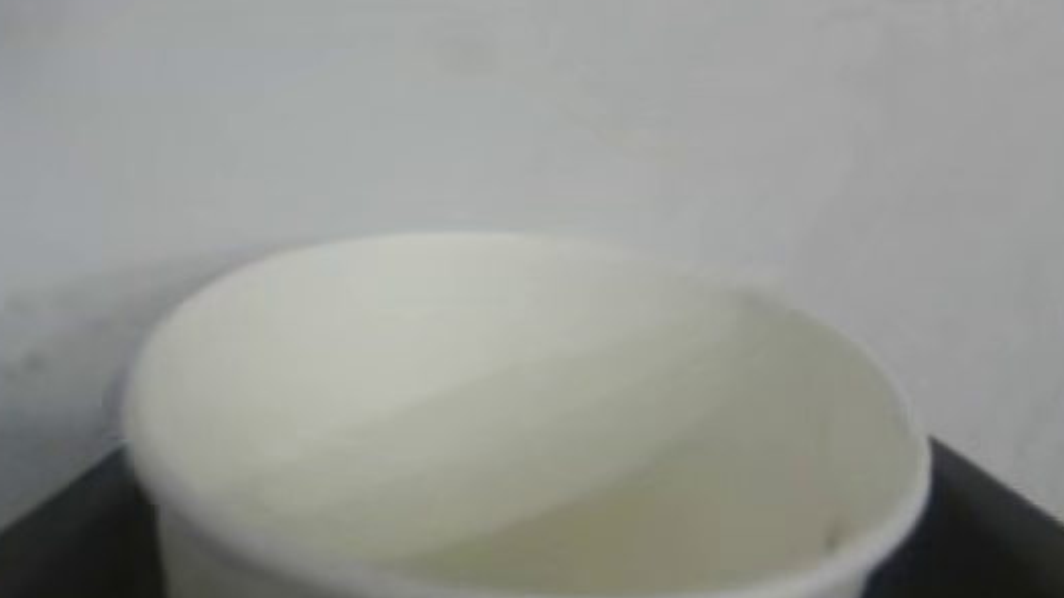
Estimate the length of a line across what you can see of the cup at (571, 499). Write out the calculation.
Real size ≈ 7.7 cm
Edge pixels: (157, 499), (924, 499)
Size in the image = 924 − 157 = 767 px
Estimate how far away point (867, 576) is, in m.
0.12
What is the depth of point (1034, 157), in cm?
13.1
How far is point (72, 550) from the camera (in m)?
0.09
